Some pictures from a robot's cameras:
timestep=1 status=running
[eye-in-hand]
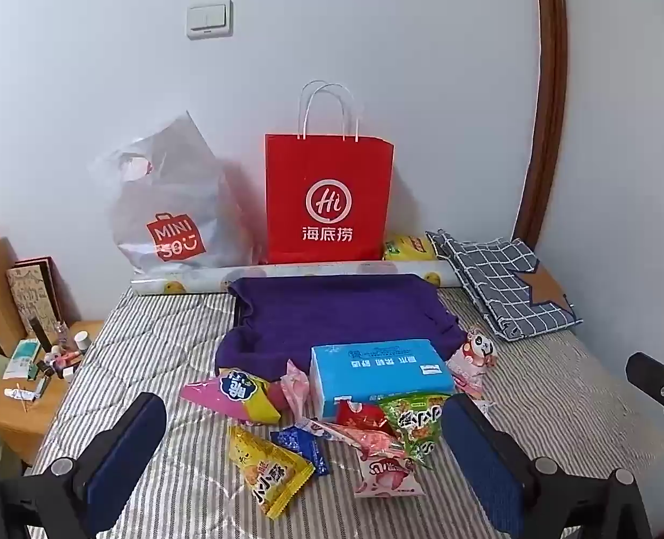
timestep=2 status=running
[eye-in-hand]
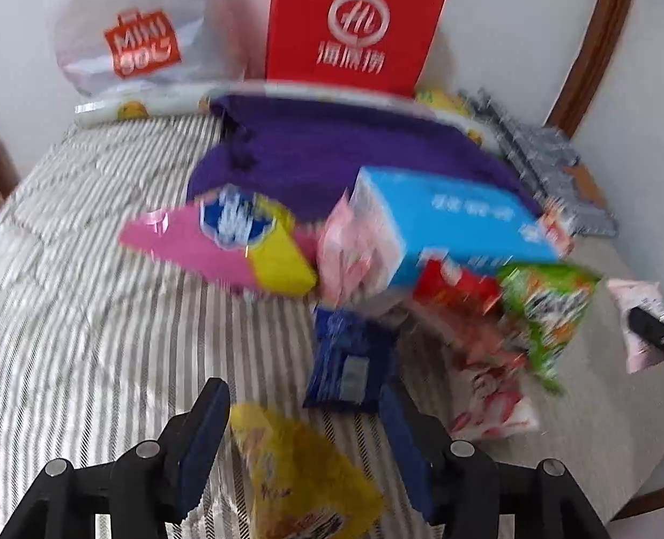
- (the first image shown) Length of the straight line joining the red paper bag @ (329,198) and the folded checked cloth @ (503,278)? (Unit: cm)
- 40.5 cm
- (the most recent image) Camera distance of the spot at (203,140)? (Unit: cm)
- 33.2 cm
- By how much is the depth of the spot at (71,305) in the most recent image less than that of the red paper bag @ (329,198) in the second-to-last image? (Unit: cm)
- 43.7 cm
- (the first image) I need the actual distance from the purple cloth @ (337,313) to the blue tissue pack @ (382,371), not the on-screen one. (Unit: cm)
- 20.4 cm
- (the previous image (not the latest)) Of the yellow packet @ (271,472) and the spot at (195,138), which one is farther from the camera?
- the spot at (195,138)
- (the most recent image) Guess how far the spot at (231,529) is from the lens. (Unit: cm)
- 10.8 cm
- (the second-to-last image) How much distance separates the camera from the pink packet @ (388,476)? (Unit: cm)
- 26.6 cm
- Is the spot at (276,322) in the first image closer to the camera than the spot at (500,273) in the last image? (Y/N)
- N
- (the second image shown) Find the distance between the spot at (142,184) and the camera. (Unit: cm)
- 26.0 cm
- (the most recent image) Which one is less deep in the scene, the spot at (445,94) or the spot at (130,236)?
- the spot at (130,236)
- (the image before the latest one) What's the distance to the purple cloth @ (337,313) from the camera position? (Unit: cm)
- 54.0 cm
